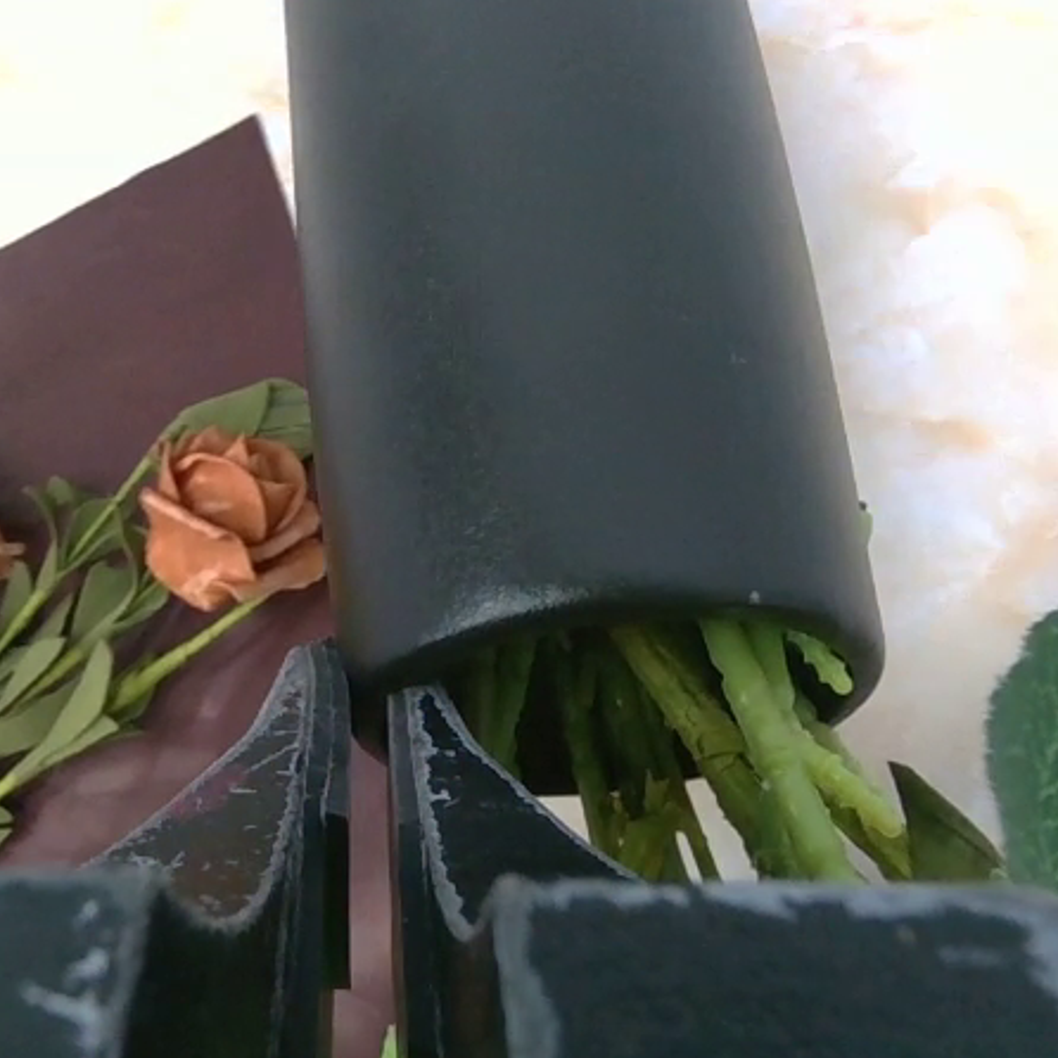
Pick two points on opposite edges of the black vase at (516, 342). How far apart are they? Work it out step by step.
Real span ≈ 7.5 cm
Endpoints: (308, 358), (821, 321)
Span in the image = sqrt((821 - 308)^2 + (358 - 321)^2) = 514 px
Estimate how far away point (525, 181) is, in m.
0.140
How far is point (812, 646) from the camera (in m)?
0.130
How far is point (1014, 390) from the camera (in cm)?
22.5
